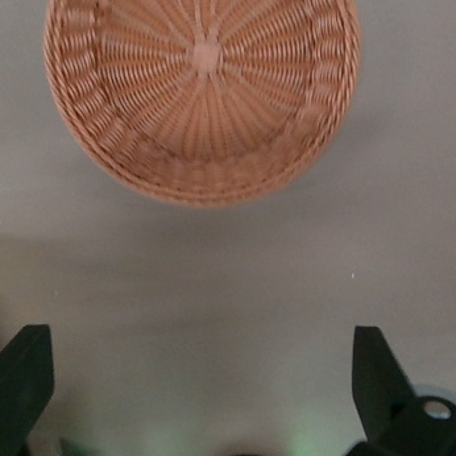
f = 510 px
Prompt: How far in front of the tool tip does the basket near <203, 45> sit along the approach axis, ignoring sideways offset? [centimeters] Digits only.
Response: 37.4

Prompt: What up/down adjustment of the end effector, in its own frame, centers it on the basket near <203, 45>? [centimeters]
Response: up: 11.8

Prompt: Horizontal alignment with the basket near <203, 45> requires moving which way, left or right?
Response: left

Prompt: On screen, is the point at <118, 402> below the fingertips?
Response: yes

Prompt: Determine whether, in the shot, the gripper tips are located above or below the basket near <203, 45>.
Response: below

